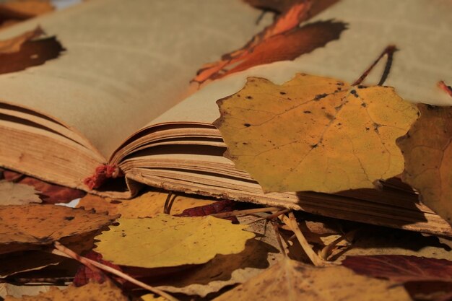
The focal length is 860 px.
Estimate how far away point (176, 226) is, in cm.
23.7
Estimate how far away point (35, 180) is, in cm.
29.9
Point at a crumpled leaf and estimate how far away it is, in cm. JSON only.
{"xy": [315, 133], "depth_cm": 23.4}
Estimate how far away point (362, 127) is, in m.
0.236
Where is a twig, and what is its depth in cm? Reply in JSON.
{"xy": [244, 212], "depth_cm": 25.2}
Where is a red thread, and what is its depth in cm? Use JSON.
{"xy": [102, 175], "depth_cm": 28.0}
